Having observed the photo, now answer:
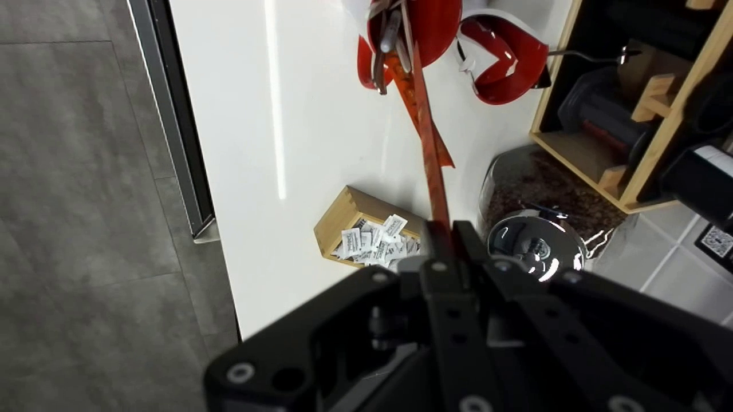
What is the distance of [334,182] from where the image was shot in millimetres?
594

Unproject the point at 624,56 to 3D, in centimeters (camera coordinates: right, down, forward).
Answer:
(33.7, -20.0, 55.4)

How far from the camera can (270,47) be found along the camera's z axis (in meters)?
0.449

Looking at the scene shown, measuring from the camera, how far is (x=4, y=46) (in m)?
1.095

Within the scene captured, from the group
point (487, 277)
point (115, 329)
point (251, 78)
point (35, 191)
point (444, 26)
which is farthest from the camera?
point (115, 329)

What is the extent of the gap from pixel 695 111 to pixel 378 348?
0.456 meters

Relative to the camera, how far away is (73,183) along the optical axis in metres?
1.391

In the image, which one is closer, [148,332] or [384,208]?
[384,208]

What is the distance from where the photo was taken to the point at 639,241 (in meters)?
0.646

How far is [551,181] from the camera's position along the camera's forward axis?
599 millimetres

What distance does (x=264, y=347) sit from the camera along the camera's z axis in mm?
92

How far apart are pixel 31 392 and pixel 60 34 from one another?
171.5 cm

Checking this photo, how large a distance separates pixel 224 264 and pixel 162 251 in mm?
264

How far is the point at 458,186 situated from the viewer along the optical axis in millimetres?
681

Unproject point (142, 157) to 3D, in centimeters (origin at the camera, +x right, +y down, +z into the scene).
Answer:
(-76.4, -17.0, 142.2)

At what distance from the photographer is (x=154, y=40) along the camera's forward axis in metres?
0.457

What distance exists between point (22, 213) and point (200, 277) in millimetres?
691

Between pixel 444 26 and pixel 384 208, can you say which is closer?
pixel 444 26

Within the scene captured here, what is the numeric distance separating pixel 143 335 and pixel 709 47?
2.228m

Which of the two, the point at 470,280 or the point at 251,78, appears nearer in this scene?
the point at 470,280

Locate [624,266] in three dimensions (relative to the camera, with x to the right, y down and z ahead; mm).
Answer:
(415, 96, 682)

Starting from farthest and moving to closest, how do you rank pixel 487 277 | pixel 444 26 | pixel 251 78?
pixel 251 78
pixel 444 26
pixel 487 277

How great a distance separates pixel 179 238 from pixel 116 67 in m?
0.714
